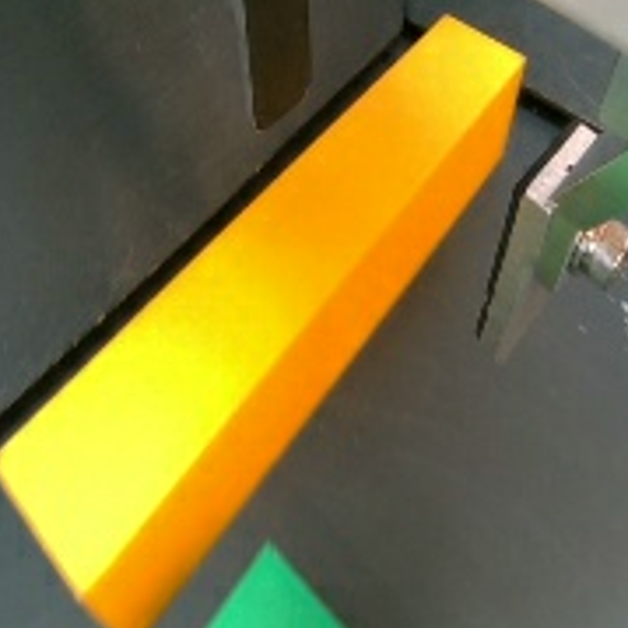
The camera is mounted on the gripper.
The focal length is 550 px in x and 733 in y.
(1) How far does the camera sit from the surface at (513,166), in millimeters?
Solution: That's 233mm.
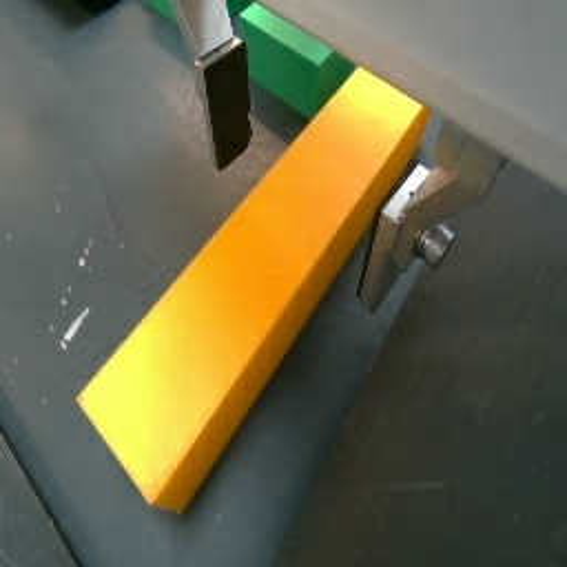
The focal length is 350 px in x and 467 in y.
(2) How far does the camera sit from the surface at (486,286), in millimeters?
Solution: That's 130mm.
